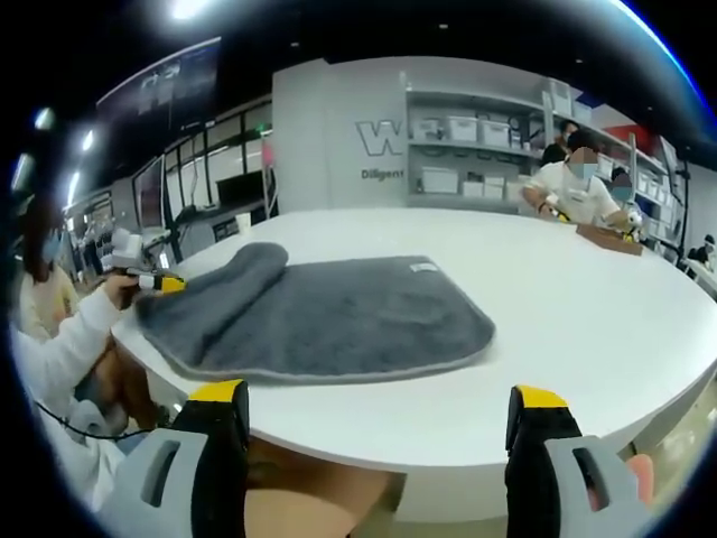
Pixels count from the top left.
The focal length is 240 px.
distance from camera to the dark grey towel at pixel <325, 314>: 0.335 m
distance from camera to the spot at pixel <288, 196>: 2.768 m
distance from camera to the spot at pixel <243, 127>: 2.893 m
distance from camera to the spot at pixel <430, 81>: 2.037 m
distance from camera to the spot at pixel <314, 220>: 1.040 m
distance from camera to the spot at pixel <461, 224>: 0.854 m
